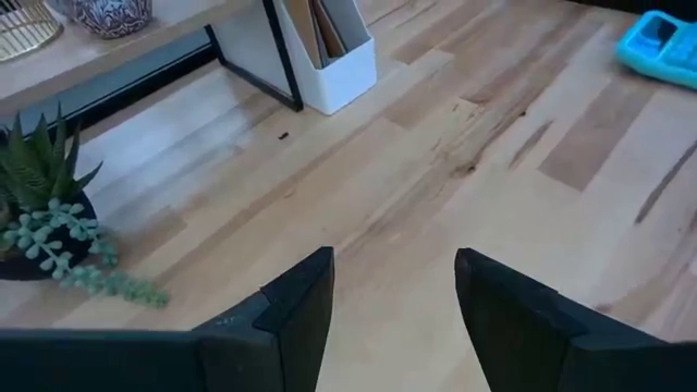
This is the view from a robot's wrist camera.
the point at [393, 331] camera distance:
259 millimeters
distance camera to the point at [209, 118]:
461 millimeters
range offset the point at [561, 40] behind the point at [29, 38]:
167 millimeters
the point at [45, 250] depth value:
286 millimeters
